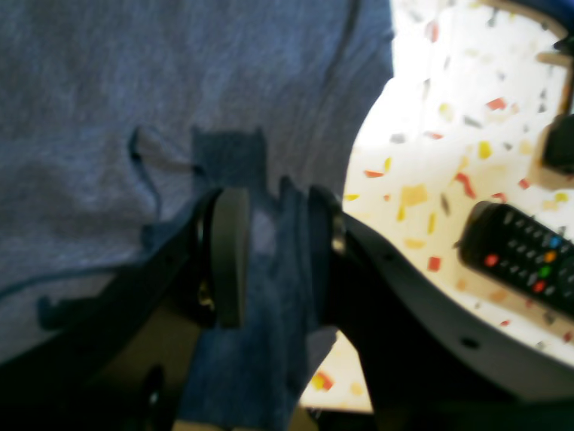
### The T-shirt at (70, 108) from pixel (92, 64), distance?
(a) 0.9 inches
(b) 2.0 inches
a

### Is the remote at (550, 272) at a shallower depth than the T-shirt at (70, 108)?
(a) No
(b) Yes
a

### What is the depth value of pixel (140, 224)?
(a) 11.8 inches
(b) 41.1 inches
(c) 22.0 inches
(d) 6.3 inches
d

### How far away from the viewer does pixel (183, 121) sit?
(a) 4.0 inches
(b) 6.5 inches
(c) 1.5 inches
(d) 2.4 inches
b

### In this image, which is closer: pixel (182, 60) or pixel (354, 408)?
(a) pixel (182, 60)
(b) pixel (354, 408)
a

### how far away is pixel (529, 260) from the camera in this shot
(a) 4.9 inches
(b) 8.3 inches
b

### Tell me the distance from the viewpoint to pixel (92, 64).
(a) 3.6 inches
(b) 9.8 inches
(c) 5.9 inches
c

